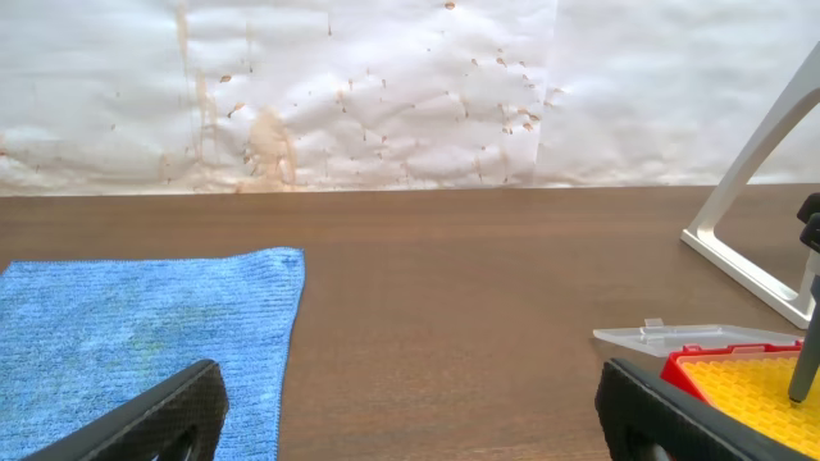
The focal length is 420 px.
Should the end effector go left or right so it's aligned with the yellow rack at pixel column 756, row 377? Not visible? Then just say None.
right
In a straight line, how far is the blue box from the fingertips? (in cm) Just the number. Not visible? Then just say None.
None
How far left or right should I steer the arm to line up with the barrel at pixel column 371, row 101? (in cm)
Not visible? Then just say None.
None
